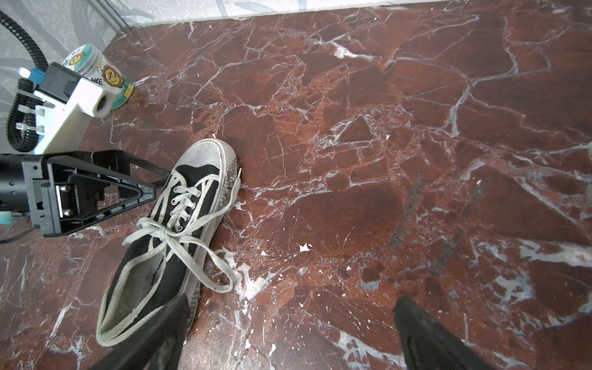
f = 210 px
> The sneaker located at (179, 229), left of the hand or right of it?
left
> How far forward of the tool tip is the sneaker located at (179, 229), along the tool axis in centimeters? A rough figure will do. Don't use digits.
fifteen centimetres
